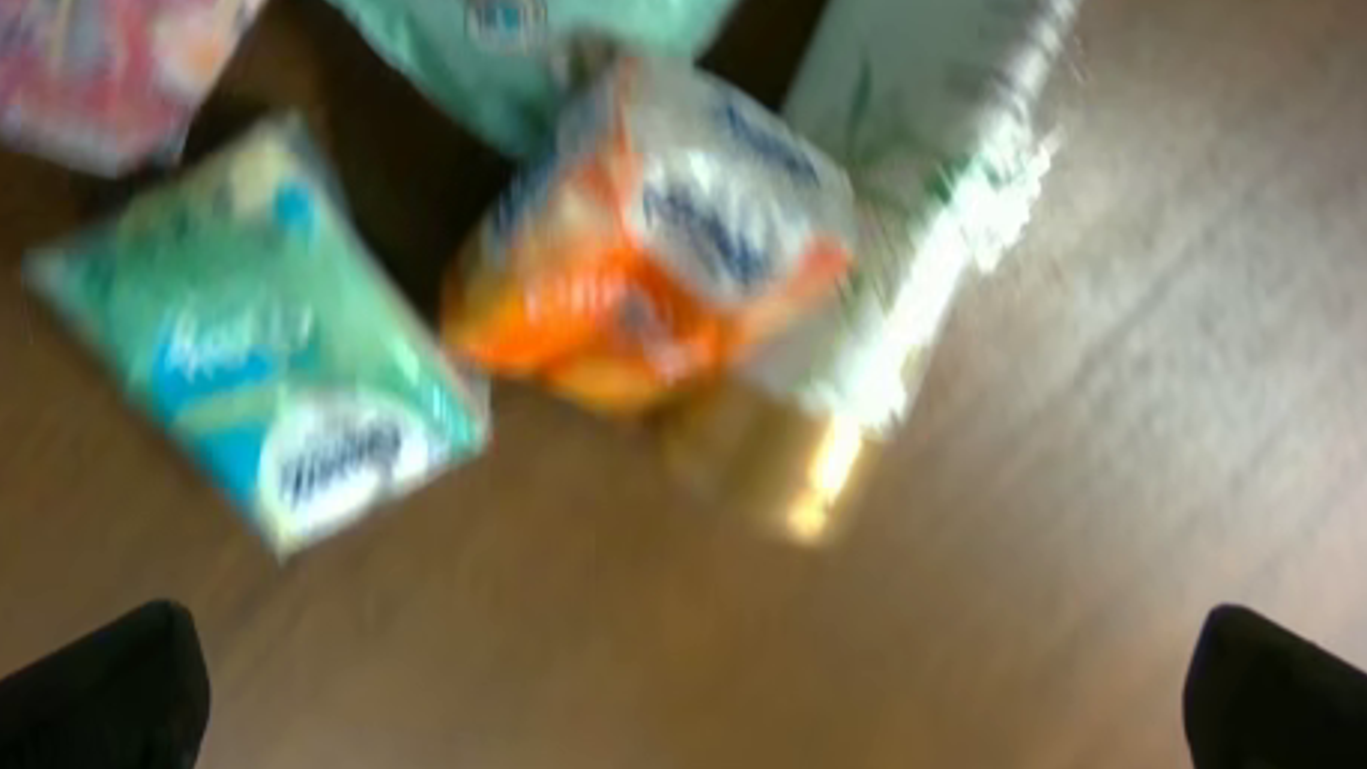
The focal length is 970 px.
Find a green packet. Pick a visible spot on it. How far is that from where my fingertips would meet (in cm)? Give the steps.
Where the fingertips would meet: at (680, 661), depth ≈ 9.5 cm
Green packet: at (222, 291), depth ≈ 17.4 cm
Forward = object depth − fingertip depth = 17.4 − 9.5 = 7.9 cm
Right of the fingertips ≈ -8.3 cm
Down from the fingertips ≈ -3.7 cm
Straight-line distance = √(forward² + right² + down²) = √(7.9² + (-8.3)² + (-3.7)²) = 12.0 cm
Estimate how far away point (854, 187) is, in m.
0.192
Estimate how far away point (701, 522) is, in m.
0.255
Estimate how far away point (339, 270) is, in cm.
17.6
